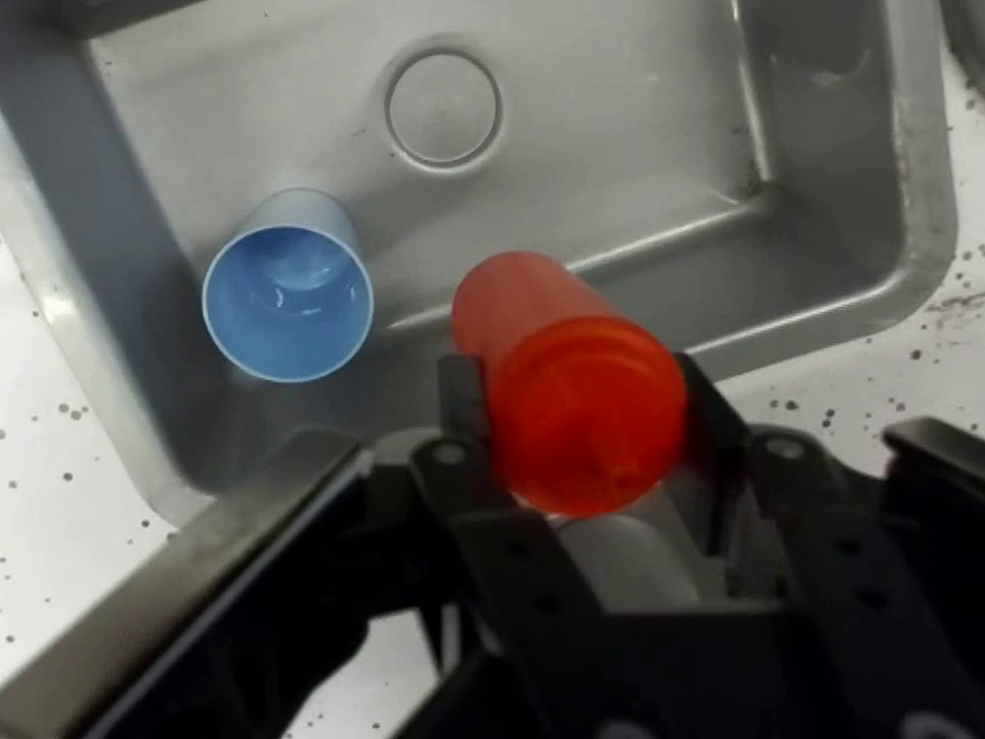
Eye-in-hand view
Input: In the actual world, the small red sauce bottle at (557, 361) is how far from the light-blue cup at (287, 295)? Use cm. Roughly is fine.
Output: 16
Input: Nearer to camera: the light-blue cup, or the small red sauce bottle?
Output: small red sauce bottle
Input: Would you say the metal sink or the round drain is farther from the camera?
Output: round drain
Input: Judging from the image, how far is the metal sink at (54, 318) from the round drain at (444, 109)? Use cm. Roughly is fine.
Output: 14
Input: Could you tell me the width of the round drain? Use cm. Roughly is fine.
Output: 4
